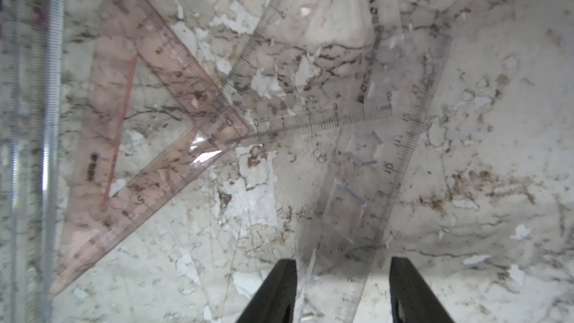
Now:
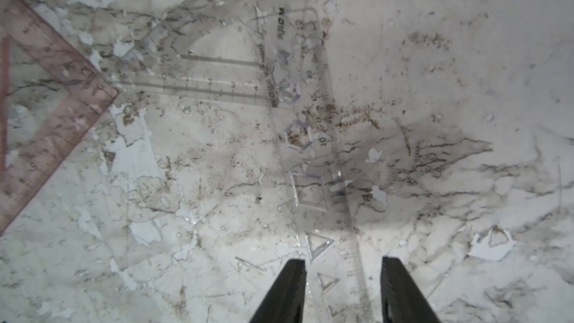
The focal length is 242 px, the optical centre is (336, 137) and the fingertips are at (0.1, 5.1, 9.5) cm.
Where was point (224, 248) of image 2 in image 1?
[332, 311]
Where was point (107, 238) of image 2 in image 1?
[205, 284]
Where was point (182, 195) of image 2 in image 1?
[297, 249]
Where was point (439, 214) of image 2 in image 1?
out of view
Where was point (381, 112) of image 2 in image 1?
[541, 186]
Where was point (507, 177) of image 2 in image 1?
out of view
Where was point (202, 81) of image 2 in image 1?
[347, 129]
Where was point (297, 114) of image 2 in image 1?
[445, 178]
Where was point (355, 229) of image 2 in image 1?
[481, 307]
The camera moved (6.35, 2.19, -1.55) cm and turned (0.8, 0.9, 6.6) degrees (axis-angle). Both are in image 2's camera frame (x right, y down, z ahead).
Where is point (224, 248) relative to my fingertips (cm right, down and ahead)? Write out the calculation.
In image 1: (332, 311)
Lens distortion: small
Without the rotation = (332, 311) rotated by (-0.8, -0.9, -6.6) degrees = (349, 316)
Parallax in x = 349 - 224 = 125 px
Pixels from centre = 349 - 336 = 13 px
Depth = (focal length * move right - pixels from centre * move ahead) / parallax = (242 * 6.35 - 13 * (-1.55)) / 125 = (1536.7 - (-20.15)) / 125 = 1556.85 / 125 = 12.5 cm
Right of the camera ~ -5.8 cm
Down from the camera ~ 5.3 cm
Offset = (right, down, depth) - fingertips = (-5.8, 5.3, 12.5) - (0.1, 5.1, 9.5) = (-5.9, 0.2, 3.0) cm
Between the fingers? no
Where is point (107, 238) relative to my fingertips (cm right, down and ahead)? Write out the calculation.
In image 1: (205, 284)
Lens distortion: small
Without the rotation = (205, 284) rotated by (-0.8, -0.9, -6.6) degrees = (217, 304)
Parallax in x = 217 - 107 = 110 px
Pixels from centre = 217 - 336 = -119 px
Depth = (focal length * move right - pixels from centre * move ahead) / parallax = (242 * 6.35 - (-119) * (-1.55)) / 110 = (1536.7 - 184.45) / 110 = 1352.25 / 110 = 12.3 cm
Right of the camera ~ -11.7 cm
Down from the camera ~ 4.8 cm
Offset = (right, down, depth) - fingertips = (-11.7, 4.8, 12.3) - (0.1, 5.1, 9.5) = (-11.8, -0.3, 2.8) cm
Between the fingers? no
